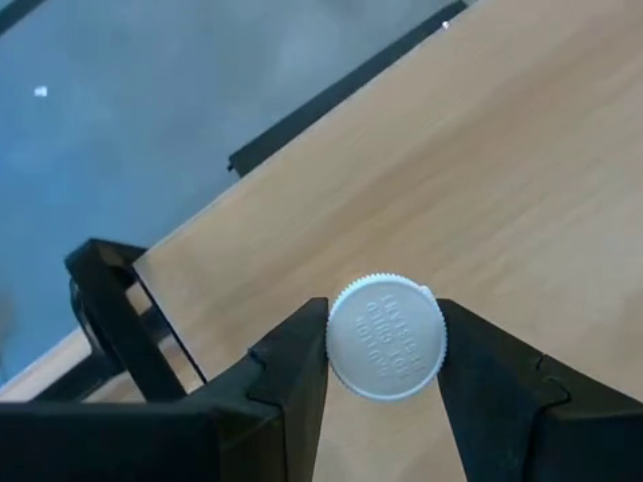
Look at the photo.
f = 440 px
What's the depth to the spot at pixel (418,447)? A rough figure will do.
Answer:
Looks like 14cm.
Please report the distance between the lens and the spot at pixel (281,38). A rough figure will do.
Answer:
Maybe 123cm.
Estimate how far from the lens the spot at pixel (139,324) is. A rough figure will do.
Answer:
Around 13cm.
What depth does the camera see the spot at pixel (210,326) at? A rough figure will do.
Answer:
It's about 16cm away.
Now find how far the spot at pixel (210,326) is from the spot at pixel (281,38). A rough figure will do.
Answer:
About 123cm apart.
